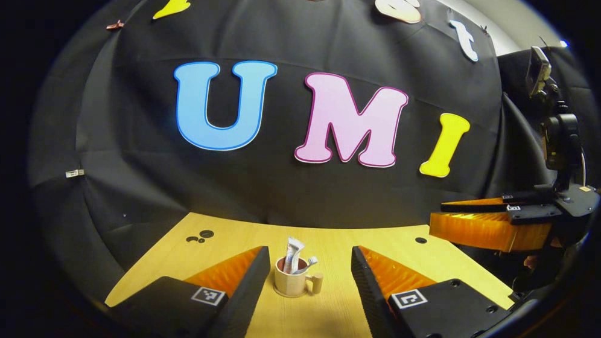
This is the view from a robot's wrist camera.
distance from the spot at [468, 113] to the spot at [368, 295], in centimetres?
That's roughly 87.3 cm.
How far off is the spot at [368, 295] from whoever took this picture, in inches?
That's 3.3 in.
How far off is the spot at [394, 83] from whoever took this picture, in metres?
Looks like 0.526 m.
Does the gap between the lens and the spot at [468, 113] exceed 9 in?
yes
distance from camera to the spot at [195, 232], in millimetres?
Roughly 618 mm from the viewpoint.
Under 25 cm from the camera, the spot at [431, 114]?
no
